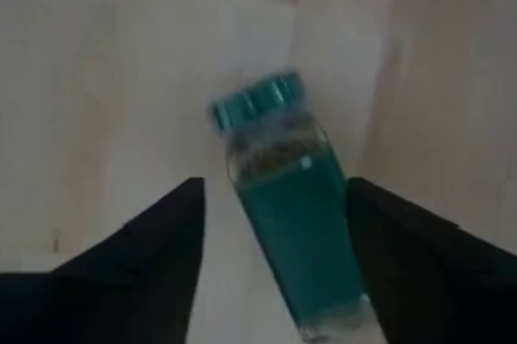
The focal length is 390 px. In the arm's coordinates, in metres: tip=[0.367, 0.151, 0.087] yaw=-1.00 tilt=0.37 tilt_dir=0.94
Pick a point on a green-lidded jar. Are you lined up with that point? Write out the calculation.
Green-lidded jar: pixel (287, 176)
Spot straight below the gripper: (280, 178)
Gap right in the image ≈ 0.003 m
Gap up in the image ≈ 0.001 m
Image right, in the arm's axes = (cos(yaw), sin(yaw)) = (cos(-1.00), sin(-1.00)) = (0.540, -0.841)
Image up, in the arm's axes = (-sin(yaw), cos(yaw)) = (0.841, 0.540)
Move = gap right × image right + gap up × image up = 0.003 × (0.540, -0.841) + 0.001 × (0.841, 0.540) = (0.002, -0.002) m
New position = tip + move = (0.367, 0.151) + (0.002, -0.002) = (0.369, 0.149) m
Length of the move = √(0.002² + (-0.002)²) = 0.003 m
Lined up (within 0.02 m)? 0.003 < 0.02, so yes
